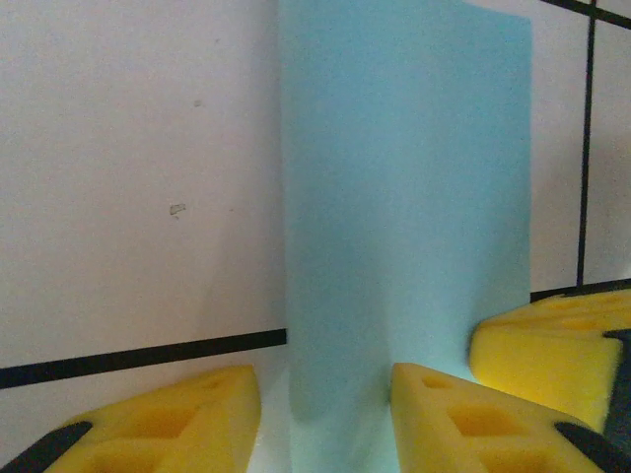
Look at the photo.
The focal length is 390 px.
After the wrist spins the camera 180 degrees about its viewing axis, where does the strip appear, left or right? Right
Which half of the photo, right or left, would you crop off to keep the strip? Right
